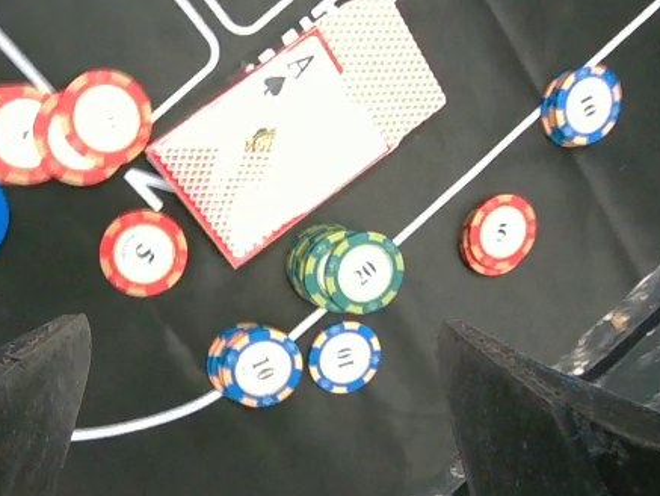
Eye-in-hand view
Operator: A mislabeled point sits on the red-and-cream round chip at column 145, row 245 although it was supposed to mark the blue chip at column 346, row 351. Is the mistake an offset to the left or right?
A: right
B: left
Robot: B: left
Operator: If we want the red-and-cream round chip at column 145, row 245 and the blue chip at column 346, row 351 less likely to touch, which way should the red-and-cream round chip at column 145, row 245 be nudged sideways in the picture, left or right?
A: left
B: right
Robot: A: left
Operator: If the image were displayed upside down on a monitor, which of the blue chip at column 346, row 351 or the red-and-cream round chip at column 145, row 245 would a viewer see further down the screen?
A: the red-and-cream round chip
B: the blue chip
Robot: A: the red-and-cream round chip
